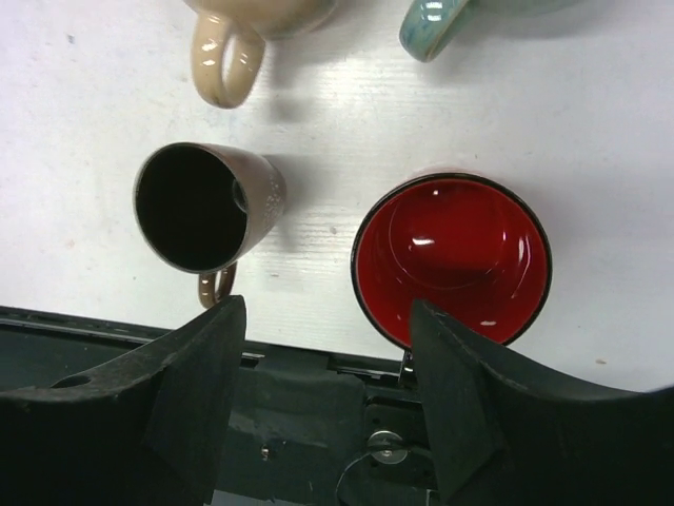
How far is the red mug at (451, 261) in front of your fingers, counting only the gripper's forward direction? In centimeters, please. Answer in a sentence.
The fingertips would draw even with the red mug at (451, 261) after a forward move of 8.5 cm.
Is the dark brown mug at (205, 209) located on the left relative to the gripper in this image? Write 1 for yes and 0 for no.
1
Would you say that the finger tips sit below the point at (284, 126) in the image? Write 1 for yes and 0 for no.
1.
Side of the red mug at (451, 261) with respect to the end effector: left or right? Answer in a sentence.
In this image, the red mug at (451, 261) sits on the gripper's right.
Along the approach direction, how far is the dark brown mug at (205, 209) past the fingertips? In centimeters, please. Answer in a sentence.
The fingertips would draw even with the dark brown mug at (205, 209) after a forward move of 10.8 cm.
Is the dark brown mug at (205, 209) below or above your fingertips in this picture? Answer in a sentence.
The dark brown mug at (205, 209) appears above the fingertips in the picture.
